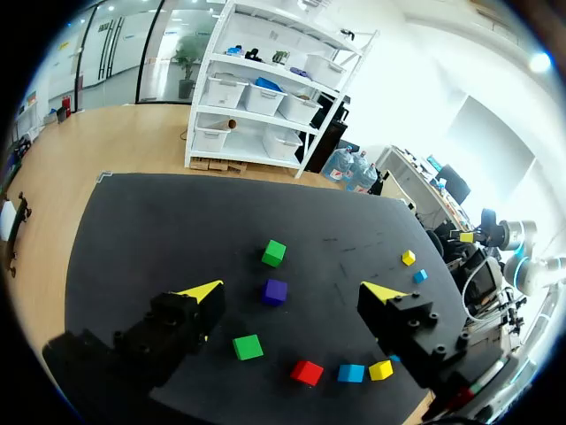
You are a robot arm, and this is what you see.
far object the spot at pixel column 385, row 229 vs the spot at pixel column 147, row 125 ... spot at pixel column 147, row 125
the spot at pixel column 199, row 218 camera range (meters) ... 0.31
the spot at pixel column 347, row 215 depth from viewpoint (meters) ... 0.51
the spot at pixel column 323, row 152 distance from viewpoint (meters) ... 2.01
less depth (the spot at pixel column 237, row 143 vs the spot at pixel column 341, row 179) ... spot at pixel column 237, row 143
